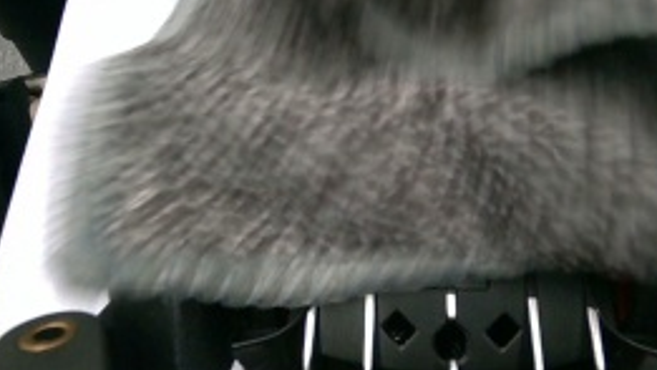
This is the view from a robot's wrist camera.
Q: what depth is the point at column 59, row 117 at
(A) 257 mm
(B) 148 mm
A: B
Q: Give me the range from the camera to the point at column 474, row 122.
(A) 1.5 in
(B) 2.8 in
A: B
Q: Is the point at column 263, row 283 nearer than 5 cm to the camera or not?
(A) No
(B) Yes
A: A
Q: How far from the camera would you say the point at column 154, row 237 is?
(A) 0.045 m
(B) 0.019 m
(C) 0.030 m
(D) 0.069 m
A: D
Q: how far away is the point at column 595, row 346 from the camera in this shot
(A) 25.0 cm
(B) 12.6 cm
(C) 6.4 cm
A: C
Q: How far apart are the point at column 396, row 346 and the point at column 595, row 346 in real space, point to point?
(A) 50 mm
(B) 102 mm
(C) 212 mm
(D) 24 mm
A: D
